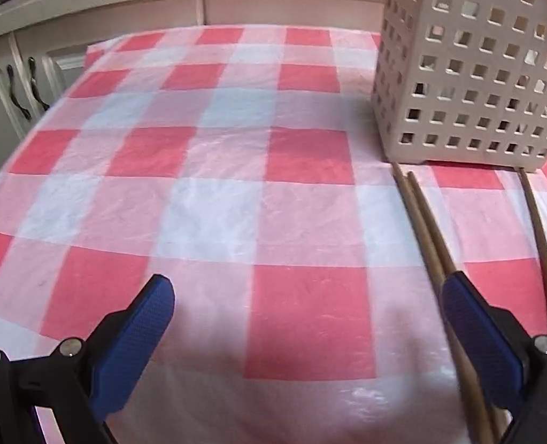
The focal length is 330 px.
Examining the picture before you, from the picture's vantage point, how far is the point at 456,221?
0.580 ft

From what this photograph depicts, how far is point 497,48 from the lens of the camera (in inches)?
5.20

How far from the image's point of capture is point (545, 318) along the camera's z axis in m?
0.13

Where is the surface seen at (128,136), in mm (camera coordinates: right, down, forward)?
(-115, -63, 235)

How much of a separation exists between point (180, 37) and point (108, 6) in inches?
5.46

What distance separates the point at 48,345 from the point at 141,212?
3.80 inches

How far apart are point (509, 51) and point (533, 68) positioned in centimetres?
2.2

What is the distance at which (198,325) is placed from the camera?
145 millimetres

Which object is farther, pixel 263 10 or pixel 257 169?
pixel 263 10

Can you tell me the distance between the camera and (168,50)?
34.4cm

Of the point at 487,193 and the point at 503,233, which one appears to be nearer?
the point at 503,233

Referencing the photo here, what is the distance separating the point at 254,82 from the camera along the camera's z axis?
0.28m

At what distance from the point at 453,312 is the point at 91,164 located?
24.1cm

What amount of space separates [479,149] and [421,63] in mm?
81

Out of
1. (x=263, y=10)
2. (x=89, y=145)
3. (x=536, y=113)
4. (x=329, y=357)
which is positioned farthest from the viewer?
(x=263, y=10)

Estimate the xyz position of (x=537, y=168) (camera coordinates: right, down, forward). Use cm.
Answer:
(20.6, -3.7, 19.6)

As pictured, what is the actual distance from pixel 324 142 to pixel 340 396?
0.16 meters

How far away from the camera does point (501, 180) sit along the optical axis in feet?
0.65

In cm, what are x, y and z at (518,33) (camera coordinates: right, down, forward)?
(13.2, -10.1, 12.1)

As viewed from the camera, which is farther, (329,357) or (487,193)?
(487,193)

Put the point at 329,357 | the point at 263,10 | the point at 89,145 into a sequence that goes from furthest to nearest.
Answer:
the point at 263,10, the point at 89,145, the point at 329,357

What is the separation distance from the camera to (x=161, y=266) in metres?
0.16

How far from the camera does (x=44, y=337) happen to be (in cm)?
13.5
